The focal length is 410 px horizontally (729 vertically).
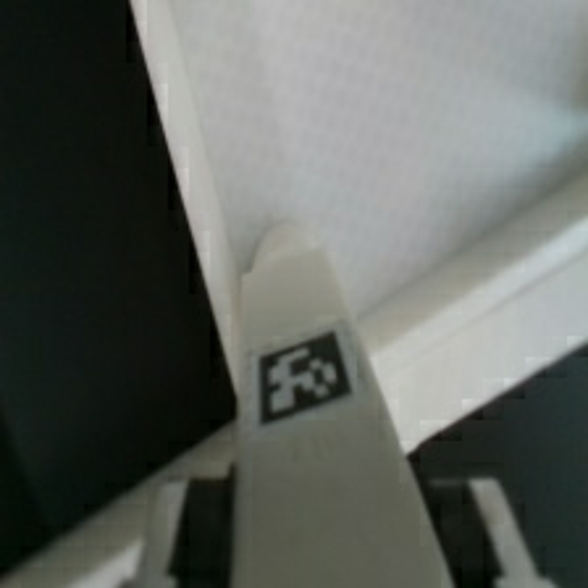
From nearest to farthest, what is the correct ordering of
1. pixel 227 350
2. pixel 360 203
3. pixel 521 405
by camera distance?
pixel 227 350, pixel 360 203, pixel 521 405

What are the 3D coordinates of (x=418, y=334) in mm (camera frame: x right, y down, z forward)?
(46, 10, 160)

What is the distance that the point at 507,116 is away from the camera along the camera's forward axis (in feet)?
0.570

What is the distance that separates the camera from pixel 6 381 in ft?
0.605

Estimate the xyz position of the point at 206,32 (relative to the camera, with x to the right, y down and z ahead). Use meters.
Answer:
(-0.036, -0.056, 0.162)

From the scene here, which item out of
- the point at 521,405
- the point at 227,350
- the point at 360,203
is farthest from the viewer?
the point at 521,405

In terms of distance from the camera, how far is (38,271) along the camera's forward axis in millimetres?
177

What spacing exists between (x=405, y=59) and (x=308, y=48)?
0.129 feet

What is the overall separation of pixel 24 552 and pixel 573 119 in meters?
0.272

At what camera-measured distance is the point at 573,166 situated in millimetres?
178

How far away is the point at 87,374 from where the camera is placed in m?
0.185

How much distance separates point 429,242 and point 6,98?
17.7cm

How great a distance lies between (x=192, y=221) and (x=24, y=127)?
0.259 feet

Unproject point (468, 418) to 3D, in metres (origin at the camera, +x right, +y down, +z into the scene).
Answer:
(0.081, 0.035, 0.197)

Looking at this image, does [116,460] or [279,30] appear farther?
[116,460]

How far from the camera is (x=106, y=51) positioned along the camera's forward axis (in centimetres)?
16.4

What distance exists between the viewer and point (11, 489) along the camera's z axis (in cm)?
19.3

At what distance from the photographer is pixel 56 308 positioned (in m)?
0.180

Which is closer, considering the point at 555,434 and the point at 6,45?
the point at 6,45

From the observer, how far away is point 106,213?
17.4 centimetres

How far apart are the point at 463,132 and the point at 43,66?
0.559ft

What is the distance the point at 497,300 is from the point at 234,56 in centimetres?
11.5
